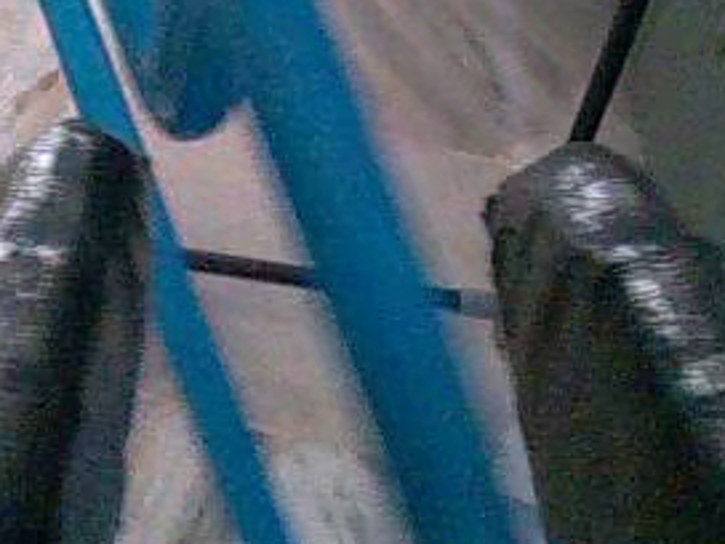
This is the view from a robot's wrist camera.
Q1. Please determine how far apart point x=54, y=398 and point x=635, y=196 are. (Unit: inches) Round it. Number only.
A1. 2

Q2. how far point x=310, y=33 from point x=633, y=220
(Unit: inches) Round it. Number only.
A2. 1

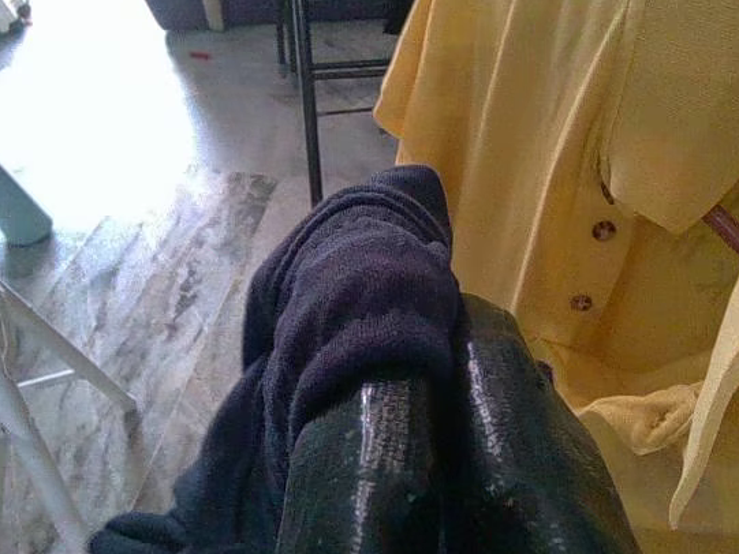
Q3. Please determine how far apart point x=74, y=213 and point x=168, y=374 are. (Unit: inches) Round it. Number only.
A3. 17

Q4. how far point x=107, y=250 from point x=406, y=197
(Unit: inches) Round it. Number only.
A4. 40

